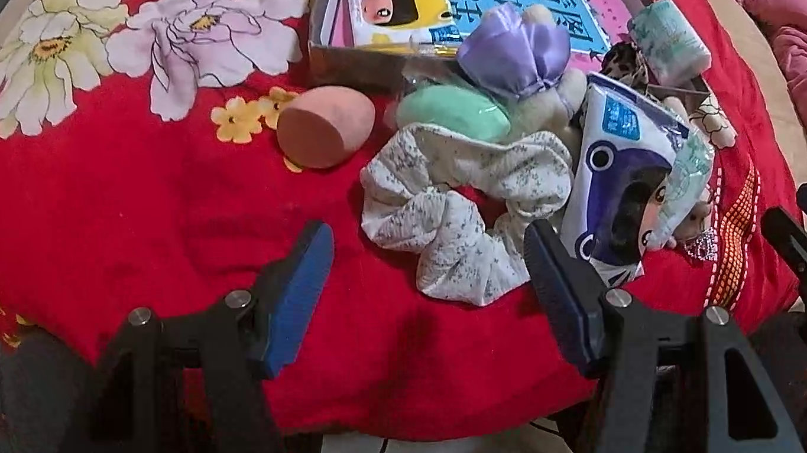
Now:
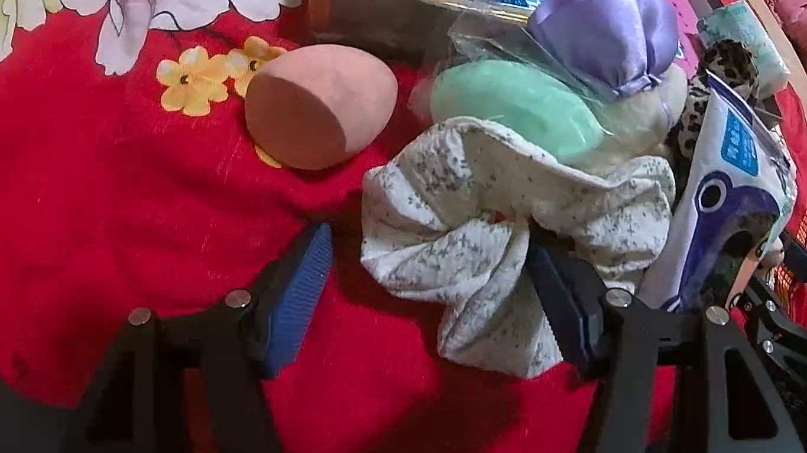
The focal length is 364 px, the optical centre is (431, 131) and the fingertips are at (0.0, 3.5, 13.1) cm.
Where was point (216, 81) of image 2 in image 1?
[253, 119]
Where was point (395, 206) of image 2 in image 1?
[379, 183]
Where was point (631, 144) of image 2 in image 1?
[533, 128]
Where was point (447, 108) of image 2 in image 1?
[406, 121]
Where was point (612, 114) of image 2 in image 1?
[517, 110]
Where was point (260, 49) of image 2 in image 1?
[280, 95]
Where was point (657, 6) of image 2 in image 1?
[549, 30]
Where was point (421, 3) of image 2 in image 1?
[384, 54]
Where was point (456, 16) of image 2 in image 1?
[406, 60]
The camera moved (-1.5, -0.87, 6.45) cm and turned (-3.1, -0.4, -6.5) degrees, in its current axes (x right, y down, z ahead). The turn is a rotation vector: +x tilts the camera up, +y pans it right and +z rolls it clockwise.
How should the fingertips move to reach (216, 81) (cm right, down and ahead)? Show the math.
Match in image 1: (253, 119)
Lens distortion: too large to triangulate
Depth by eye ≈ 11.1 cm
Right of the camera ≈ -7.6 cm
Down from the camera ≈ -1.8 cm
Offset = (right, down, depth) − fingertips = (-7.6, -1.8, 11.1) − (0.0, 3.5, 13.1) = (-7.6, -5.3, -2.0) cm
Would the fingertips close on that exact spot? no
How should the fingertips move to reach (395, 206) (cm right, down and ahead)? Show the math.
Match in image 1: (379, 183)
Lens distortion: small
Corrected for the turn = (379, 183) rotated by (3.1, 0.4, 6.5) degrees = (377, 157)
Disparity in y = 157 − 206 = -49 px
Pixels from centre = 157 − 131 = 26 px
Depth = (focal length × move down − pixels from centre × move ahead) / disparity = (364 × (-0.87) − 26 × 6.45) / (-49) = (-316.68 − 167.7) / (-49) = -484.38 / (-49) = 9.9 cm
Right of the camera = (x − centre x) × depth / focal length = (395 − 431) × 9.9 / 364 = -1.0 cm
Down from the camera = (y − centre y) × depth / focal length = (206 − 131) × 9.9 / 364 = 2.0 cm
Offset = (right, down, depth) − fingertips = (-1.0, 2.0, 9.9) − (0.0, 3.5, 13.1) = (-1.0, -1.5, -3.2) cm
Would the fingertips close on that exact spot? no
